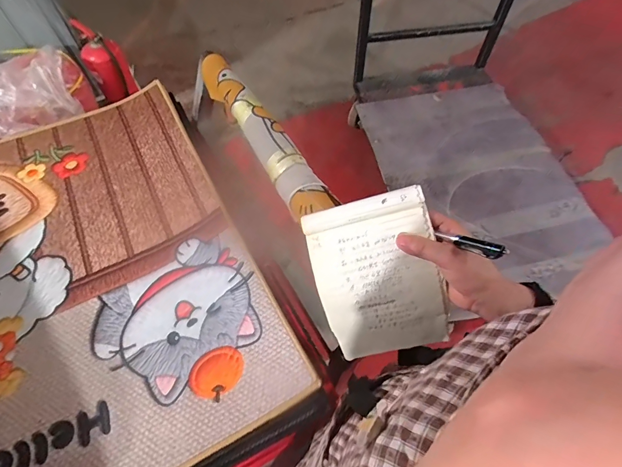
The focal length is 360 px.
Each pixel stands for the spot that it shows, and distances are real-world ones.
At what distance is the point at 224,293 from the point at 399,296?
0.312 meters

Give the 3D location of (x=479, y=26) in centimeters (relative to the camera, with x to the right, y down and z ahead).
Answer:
(81.4, -100.1, 175.2)

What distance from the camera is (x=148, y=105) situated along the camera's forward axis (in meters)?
0.856

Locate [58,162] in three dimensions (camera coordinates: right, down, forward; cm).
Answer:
(-55.3, -15.5, 79.3)

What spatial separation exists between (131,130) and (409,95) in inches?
55.07

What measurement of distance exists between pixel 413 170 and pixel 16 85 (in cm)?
151.1

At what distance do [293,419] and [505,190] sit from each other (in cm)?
130.3

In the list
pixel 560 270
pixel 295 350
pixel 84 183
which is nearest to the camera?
pixel 295 350

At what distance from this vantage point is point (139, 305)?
0.612 meters

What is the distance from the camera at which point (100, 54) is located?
1537mm

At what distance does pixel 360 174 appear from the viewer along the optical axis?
1.817m

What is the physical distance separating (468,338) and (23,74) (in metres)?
1.641

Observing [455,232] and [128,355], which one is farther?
[128,355]

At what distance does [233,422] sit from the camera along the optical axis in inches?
19.69

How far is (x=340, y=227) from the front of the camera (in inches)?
16.55

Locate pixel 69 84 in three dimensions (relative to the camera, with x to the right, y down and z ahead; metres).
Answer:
(-0.963, -0.593, 1.440)

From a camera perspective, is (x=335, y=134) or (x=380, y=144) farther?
(x=335, y=134)

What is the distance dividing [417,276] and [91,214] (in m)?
0.636

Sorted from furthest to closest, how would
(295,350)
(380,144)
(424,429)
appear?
1. (380,144)
2. (295,350)
3. (424,429)

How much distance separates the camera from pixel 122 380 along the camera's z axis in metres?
0.543

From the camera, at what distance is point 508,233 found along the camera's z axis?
4.555 feet

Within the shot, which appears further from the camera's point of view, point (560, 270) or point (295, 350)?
point (560, 270)

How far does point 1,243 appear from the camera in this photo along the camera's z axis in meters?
0.664
